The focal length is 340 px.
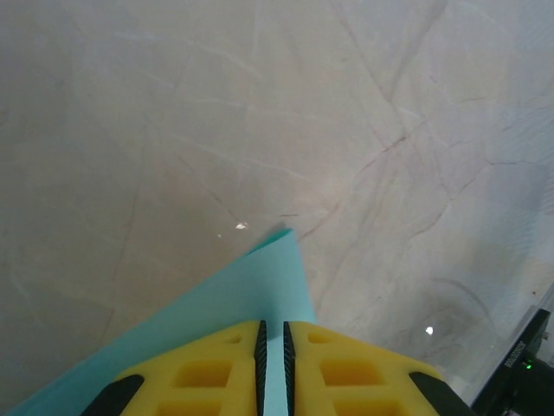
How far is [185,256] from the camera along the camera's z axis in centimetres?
7.3

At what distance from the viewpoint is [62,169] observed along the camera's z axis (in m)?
0.05

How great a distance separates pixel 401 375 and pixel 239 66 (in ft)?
0.22

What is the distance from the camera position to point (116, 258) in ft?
0.21

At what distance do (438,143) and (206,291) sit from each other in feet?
0.34

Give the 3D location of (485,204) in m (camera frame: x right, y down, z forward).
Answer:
(0.116, -0.002, 0.183)

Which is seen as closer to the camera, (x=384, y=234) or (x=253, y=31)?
(x=253, y=31)

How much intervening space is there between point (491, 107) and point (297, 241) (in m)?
0.12

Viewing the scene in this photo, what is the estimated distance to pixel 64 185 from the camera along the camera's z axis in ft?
0.18

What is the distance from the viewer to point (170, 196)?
0.220 feet

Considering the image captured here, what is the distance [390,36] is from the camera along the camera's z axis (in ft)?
0.31

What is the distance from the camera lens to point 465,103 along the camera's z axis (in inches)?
5.29

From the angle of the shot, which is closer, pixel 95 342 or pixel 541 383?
pixel 95 342

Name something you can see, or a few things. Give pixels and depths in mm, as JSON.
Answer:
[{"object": "paper", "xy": [251, 286], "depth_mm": 88}]

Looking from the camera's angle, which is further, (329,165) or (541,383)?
(541,383)

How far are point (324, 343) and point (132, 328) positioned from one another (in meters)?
0.04

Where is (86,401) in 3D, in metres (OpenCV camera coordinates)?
(-0.038, 0.039, 0.068)

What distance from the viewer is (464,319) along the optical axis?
0.22 metres
